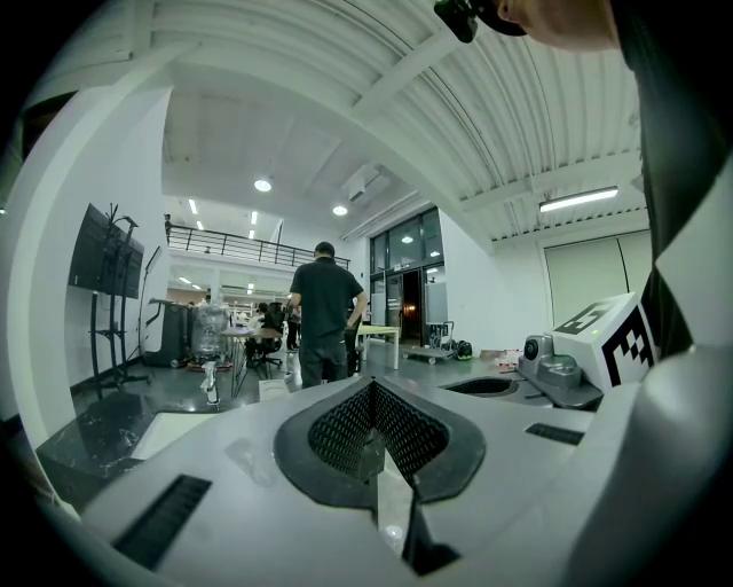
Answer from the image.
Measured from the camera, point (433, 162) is one hundred sixty centimetres away.
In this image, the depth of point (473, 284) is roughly three hundred sixty-four centimetres.
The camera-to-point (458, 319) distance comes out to three hundred eighty centimetres.
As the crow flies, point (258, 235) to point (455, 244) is six hundred thirty-nine centimetres.
